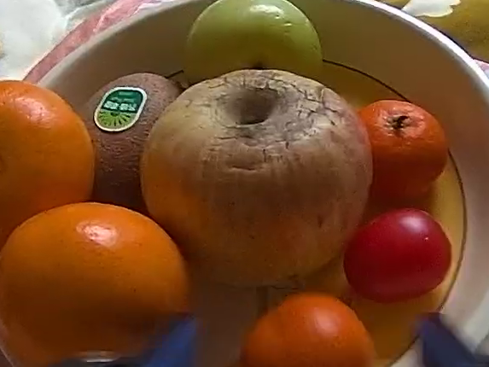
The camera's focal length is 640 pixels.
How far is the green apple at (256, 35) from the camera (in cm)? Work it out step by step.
True size ≈ 5.0 cm
Opposite edges: (187, 39), (316, 32)
Size in the image = √((316 - 187)² + (39 - 32)²) = 129 px
Depth = focal length · true size / size in the image = 640 · 5.0 / 129 = 24.8 cm
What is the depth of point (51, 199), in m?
0.185
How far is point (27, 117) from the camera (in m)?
0.187
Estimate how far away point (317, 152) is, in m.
0.182
